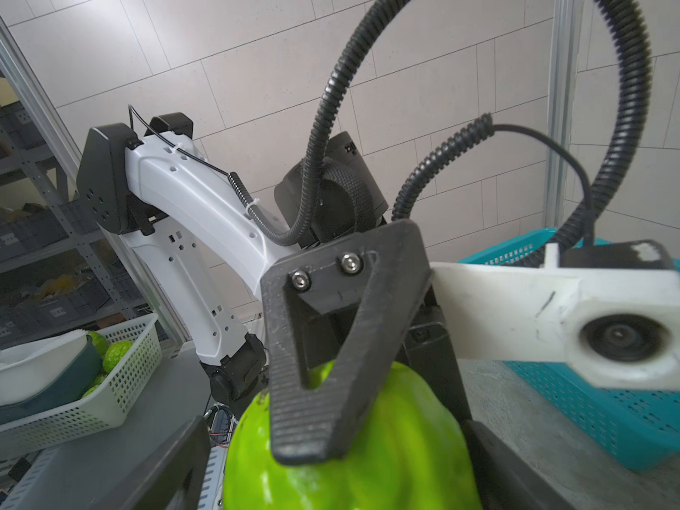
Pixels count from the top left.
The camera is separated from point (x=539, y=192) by 0.743 meters.
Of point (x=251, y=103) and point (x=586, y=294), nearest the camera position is point (x=586, y=294).
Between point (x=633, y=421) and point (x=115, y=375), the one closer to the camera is point (x=633, y=421).
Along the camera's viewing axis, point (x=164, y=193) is 0.271 meters out.
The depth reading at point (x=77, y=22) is 0.542 meters.
